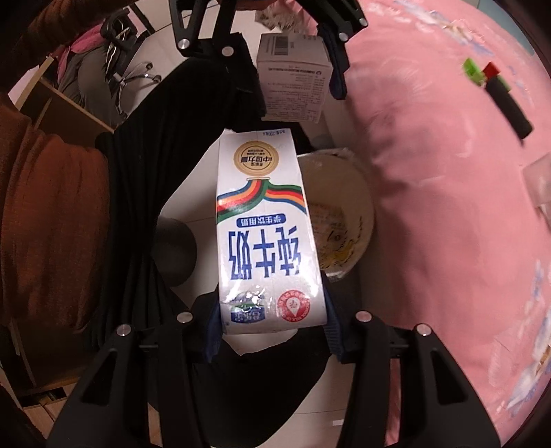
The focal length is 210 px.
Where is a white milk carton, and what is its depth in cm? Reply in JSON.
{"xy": [265, 227], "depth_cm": 10.2}
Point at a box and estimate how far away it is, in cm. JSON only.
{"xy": [292, 75], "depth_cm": 10.0}
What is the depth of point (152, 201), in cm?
33.3
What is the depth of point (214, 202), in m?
0.755
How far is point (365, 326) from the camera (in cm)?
6.9
